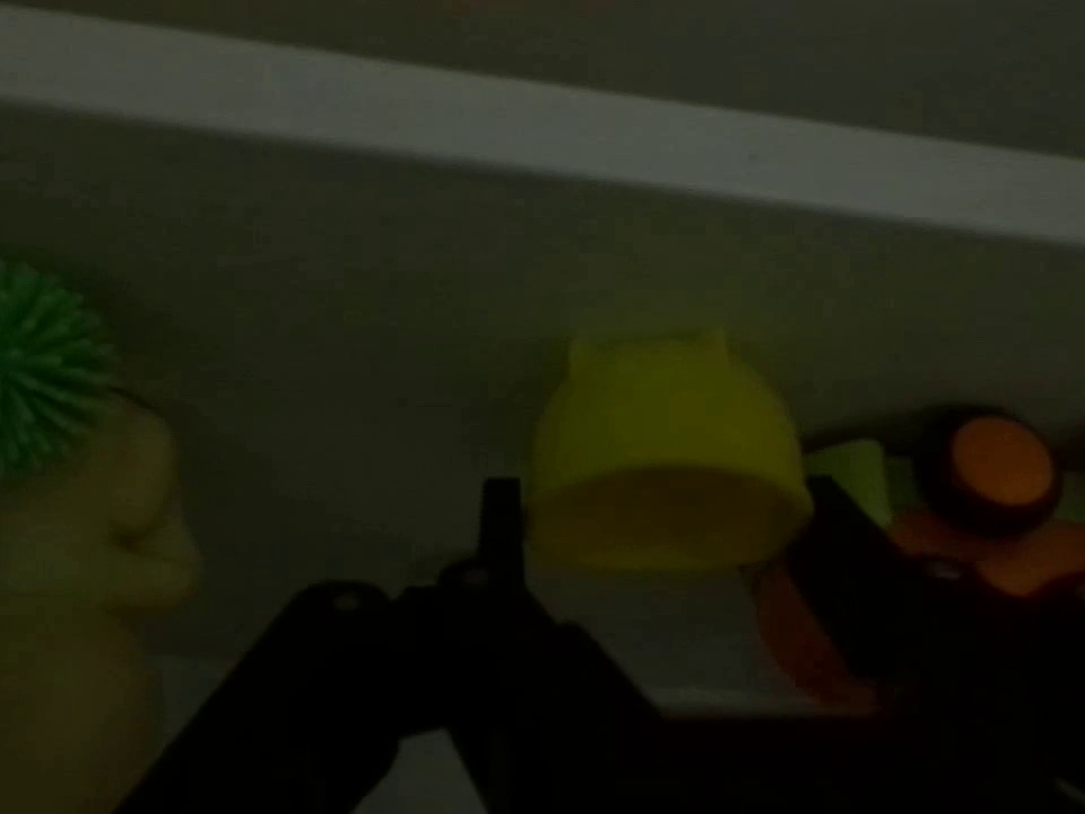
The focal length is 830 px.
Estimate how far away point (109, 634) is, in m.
0.167
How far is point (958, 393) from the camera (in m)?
0.180
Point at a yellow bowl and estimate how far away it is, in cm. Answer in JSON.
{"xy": [669, 490], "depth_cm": 16.1}
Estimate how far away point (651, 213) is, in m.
0.136
